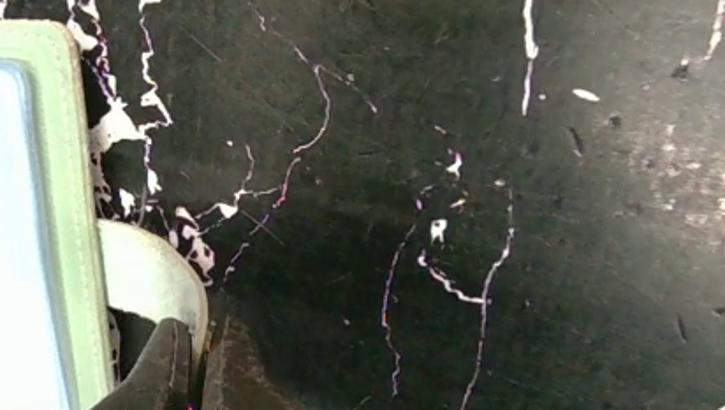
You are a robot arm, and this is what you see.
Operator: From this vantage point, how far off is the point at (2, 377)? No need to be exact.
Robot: 18 cm.
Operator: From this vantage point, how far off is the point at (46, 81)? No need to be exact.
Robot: 15 cm.
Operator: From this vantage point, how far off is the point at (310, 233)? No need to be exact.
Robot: 16 cm.
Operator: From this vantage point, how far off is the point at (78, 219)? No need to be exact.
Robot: 16 cm.
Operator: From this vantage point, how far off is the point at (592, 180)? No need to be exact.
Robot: 15 cm.
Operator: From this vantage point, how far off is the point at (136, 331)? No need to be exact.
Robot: 17 cm.
